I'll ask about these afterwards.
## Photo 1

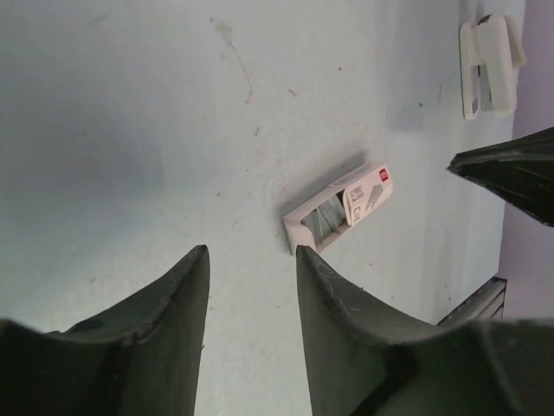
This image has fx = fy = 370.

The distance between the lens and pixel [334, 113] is 255 mm.
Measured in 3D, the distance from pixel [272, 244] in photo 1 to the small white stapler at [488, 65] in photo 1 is 335 mm.
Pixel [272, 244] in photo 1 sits 224 mm from the camera.
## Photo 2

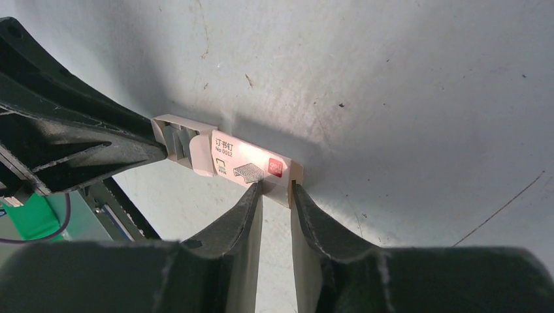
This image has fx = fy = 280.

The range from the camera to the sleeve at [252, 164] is 150 mm.
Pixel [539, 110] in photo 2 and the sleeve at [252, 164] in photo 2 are 115 mm apart.
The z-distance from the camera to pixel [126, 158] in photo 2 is 199 mm.
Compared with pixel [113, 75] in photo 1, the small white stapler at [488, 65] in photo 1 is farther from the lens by 260 mm.
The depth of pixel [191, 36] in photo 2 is 164 mm.
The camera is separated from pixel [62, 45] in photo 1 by 128 mm.
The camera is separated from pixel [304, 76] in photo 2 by 126 mm.
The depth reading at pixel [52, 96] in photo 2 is 183 mm.
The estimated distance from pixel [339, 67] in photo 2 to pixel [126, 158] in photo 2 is 162 mm.
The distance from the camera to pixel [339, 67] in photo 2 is 114 mm.
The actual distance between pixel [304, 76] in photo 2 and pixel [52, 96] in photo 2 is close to 170 mm.
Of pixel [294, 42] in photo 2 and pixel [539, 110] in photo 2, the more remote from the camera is pixel [294, 42] in photo 2.
